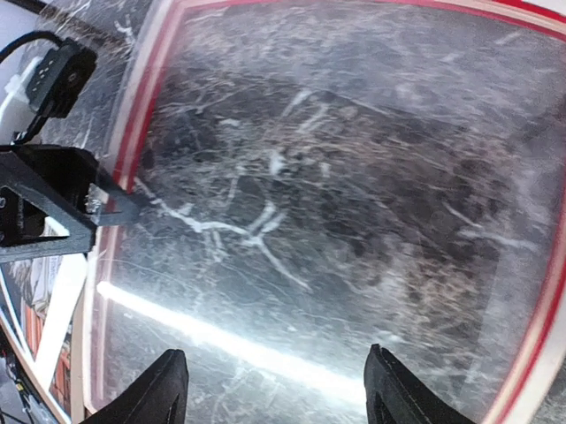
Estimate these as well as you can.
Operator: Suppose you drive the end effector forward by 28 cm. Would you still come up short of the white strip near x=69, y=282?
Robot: No.
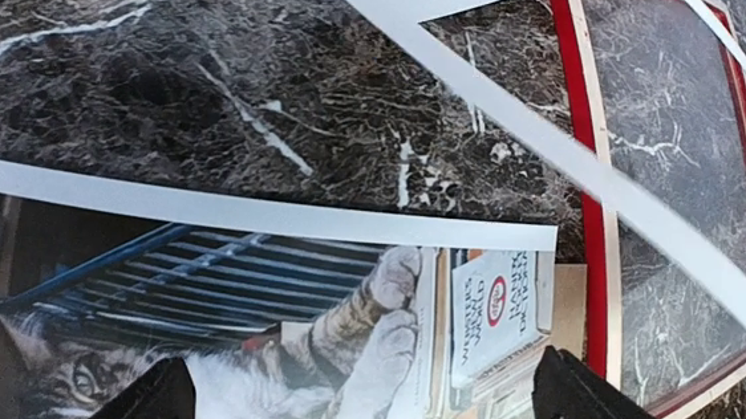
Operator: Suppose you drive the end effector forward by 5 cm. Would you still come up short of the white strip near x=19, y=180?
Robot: Yes.
